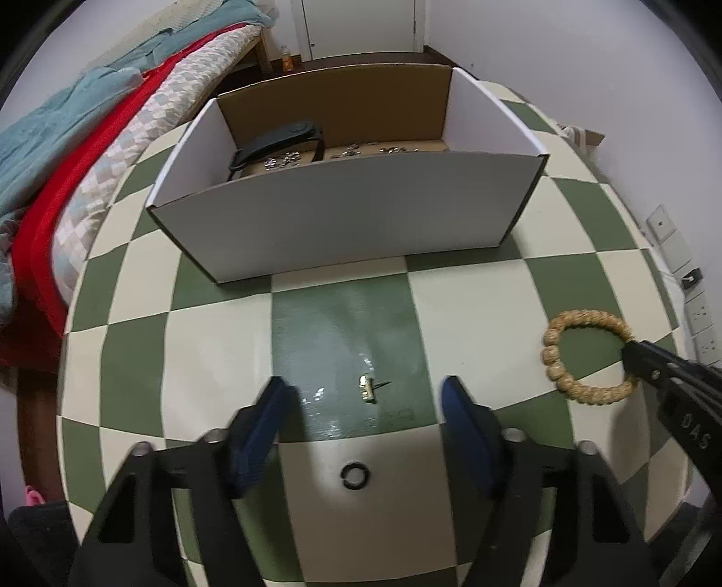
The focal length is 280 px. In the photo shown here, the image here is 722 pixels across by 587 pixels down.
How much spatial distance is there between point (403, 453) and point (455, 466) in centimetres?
2.6

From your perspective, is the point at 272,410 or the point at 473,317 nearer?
the point at 272,410

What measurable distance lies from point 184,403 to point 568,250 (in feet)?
0.841

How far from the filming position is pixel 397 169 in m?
0.094

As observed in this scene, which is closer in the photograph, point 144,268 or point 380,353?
point 380,353

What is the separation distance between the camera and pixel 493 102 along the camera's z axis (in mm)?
109

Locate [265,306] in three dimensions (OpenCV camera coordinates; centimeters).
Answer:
(-5.3, 0.0, 14.3)

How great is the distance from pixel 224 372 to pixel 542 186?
0.257 m

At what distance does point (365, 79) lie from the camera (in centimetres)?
14.3

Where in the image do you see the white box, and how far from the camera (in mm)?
(348, 221), 119 mm

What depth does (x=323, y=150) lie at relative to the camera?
137 millimetres

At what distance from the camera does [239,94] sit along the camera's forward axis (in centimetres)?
13.6

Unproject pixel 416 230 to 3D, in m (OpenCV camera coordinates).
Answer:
(0.026, -0.037, 0.130)

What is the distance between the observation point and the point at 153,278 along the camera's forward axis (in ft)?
0.515

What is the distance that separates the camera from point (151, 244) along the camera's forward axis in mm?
171

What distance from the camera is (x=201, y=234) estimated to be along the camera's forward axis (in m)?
0.109

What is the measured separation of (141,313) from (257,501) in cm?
14.3
